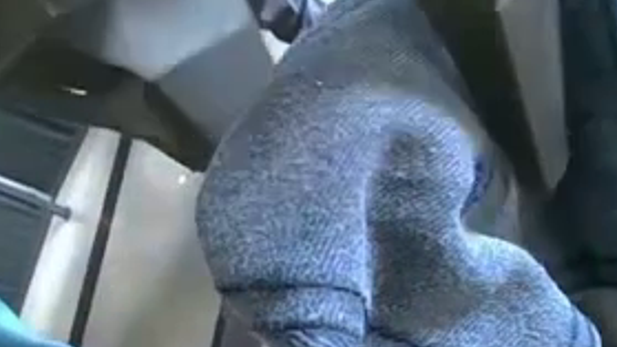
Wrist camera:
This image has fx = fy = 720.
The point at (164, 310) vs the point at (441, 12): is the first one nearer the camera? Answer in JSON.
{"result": false}
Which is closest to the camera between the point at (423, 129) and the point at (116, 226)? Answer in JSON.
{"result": "point at (423, 129)"}
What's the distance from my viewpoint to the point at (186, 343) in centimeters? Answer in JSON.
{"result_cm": 164}
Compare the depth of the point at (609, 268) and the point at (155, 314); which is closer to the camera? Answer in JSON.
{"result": "point at (609, 268)"}
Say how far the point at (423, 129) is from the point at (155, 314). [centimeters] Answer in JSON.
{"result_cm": 173}
